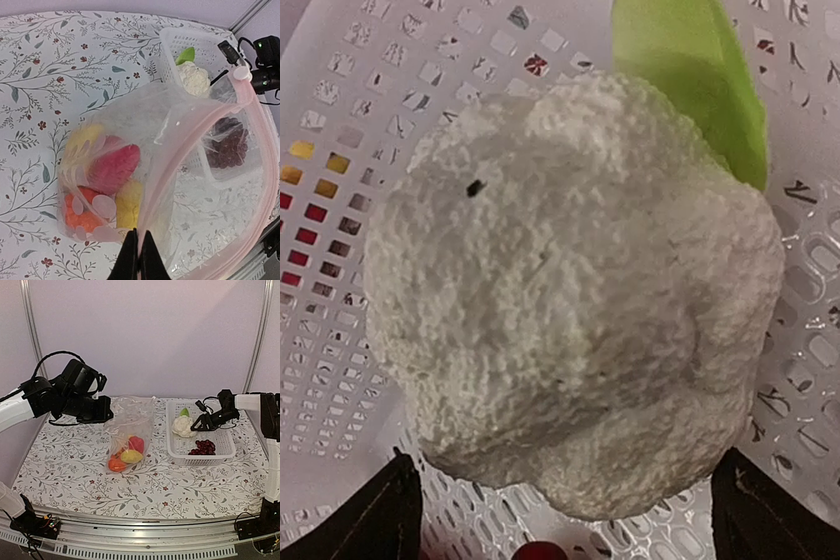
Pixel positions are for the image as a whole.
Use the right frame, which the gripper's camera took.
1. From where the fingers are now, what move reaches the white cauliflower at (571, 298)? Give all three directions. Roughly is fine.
0.00 metres to the right, 0.05 metres up, 0.00 metres back
